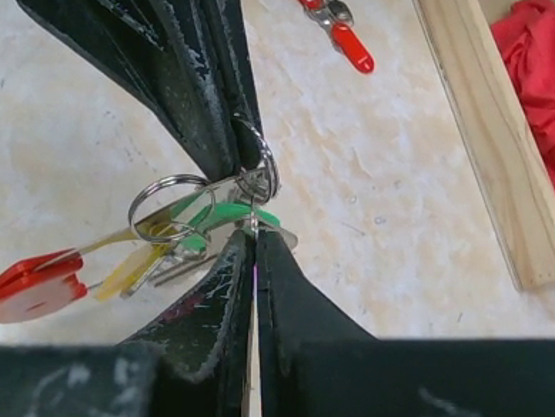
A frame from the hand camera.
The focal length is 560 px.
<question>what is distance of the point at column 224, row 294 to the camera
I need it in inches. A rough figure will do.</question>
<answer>4 in</answer>
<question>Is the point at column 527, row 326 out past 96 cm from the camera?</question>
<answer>no</answer>
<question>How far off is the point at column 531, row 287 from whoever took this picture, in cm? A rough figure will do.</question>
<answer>44 cm</answer>
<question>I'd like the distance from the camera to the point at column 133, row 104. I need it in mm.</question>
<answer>336 mm</answer>
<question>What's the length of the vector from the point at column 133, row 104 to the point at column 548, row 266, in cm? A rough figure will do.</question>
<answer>32 cm</answer>
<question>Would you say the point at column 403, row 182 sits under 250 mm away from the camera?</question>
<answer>no</answer>
